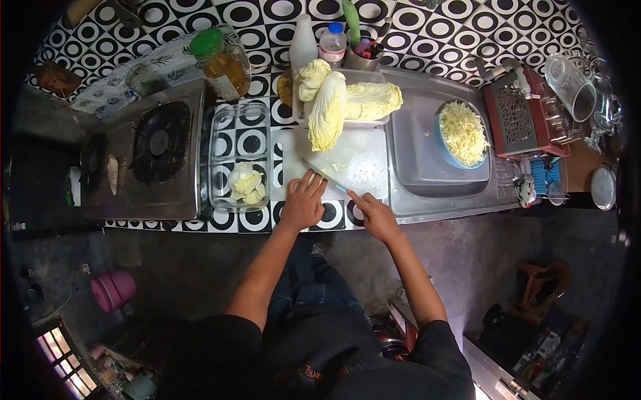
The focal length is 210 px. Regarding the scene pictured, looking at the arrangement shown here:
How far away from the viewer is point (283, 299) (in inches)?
21.89

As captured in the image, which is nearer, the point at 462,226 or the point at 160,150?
the point at 160,150

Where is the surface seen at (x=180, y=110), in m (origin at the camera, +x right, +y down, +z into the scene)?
(-0.361, -0.219, 0.413)

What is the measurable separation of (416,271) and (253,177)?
0.465 metres

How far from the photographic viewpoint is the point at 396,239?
0.442 m

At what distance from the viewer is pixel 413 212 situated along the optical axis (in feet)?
1.855

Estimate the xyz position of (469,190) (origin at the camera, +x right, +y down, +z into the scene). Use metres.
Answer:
(0.593, -0.011, 0.649)

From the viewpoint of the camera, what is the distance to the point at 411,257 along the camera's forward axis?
1.369 ft

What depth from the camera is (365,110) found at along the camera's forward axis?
436mm

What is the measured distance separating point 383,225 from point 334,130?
0.241 meters

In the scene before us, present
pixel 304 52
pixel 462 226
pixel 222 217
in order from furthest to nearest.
pixel 462 226, pixel 222 217, pixel 304 52

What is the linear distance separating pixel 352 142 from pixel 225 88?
381 millimetres

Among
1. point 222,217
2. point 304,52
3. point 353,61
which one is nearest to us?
point 304,52

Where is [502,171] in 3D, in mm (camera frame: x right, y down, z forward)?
(774, -92, 603)

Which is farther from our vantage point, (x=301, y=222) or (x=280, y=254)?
(x=301, y=222)

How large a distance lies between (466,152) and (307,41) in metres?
0.488

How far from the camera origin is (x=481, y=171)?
558mm

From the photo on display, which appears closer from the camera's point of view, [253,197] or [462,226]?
[253,197]

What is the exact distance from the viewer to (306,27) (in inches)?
12.70

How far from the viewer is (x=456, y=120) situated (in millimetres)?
430

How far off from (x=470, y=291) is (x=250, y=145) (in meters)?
2.217

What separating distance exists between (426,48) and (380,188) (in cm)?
46.1

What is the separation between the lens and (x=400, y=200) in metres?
0.566
